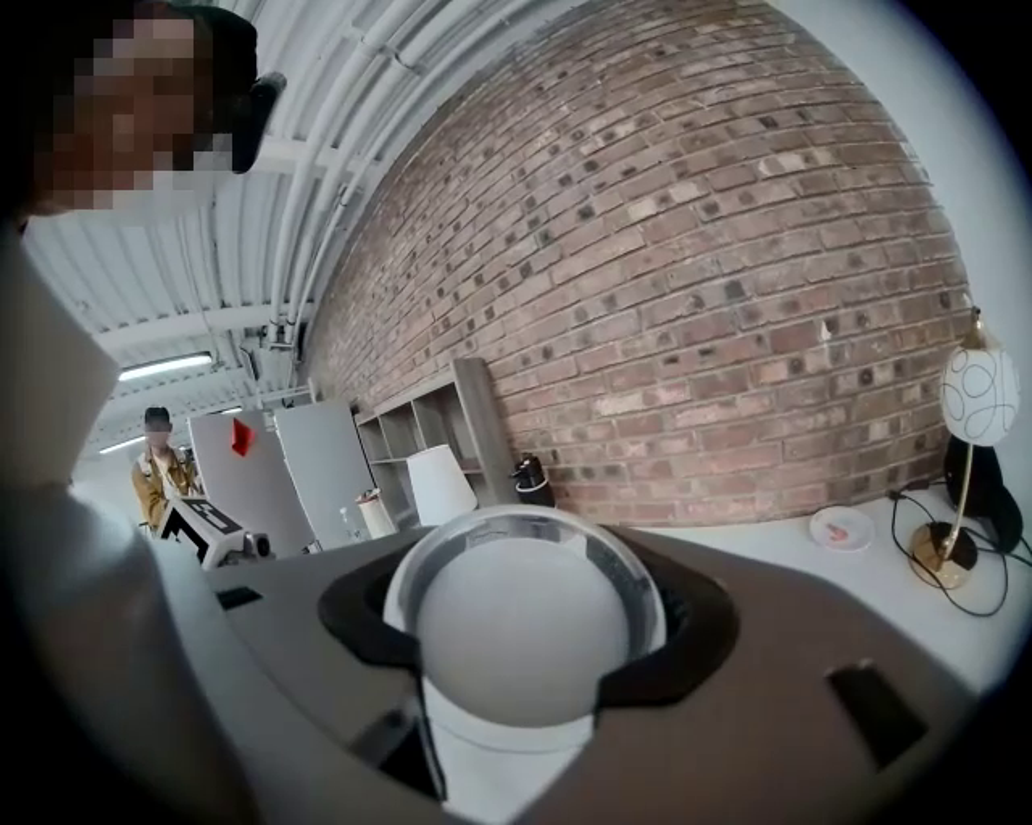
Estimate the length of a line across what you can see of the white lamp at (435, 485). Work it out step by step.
Actual span ≈ 13.2 cm
Opposite edges: (414, 495), (463, 474)
Span in the image = √((463 - 414)² + (495 - 474)²) = 53 px
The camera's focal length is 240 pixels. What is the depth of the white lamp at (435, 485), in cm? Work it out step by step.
Distance from the camera = focal length · actual span / span in the image = 240 · 13.2 / 53 = 59.8 cm
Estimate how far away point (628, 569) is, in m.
0.069
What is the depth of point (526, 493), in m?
0.623
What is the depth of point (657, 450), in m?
0.527
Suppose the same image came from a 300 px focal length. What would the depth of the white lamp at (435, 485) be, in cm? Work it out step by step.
Distance from the camera = focal length · actual span / span in the image = 300 · 13.2 / 53 = 74.7 cm
